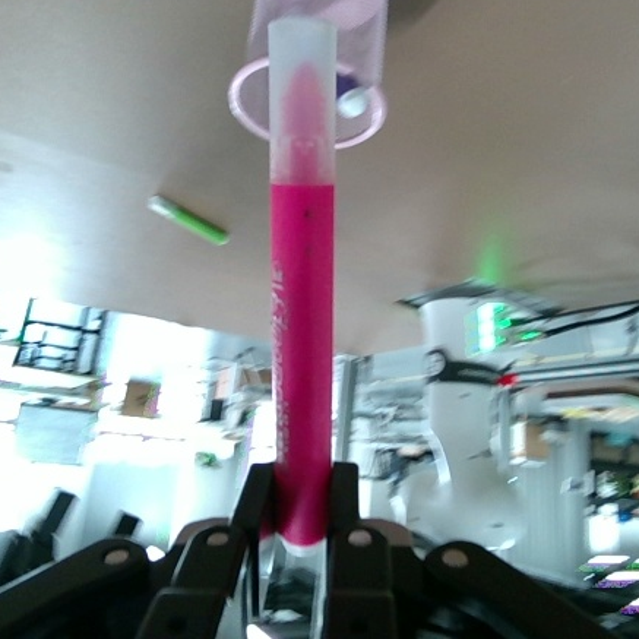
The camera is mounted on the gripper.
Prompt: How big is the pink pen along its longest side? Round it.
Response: Roughly 0.12 metres

